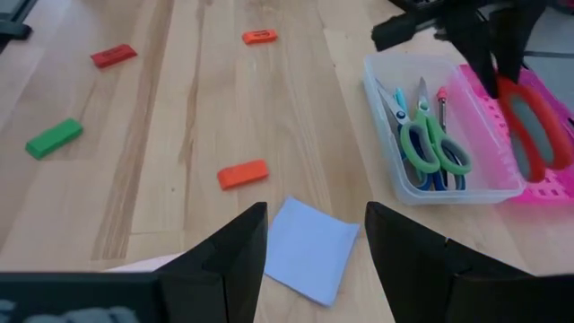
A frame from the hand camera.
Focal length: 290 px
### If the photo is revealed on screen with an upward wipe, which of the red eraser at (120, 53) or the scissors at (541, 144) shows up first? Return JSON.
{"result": "the scissors"}

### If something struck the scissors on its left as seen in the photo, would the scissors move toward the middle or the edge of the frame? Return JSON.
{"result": "the edge"}

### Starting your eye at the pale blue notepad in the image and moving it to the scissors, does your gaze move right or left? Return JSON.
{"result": "right"}

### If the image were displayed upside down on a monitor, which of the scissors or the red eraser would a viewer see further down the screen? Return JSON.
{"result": "the red eraser"}

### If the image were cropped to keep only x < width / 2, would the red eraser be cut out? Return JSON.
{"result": "no"}

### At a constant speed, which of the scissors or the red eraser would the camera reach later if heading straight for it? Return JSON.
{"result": "the red eraser"}

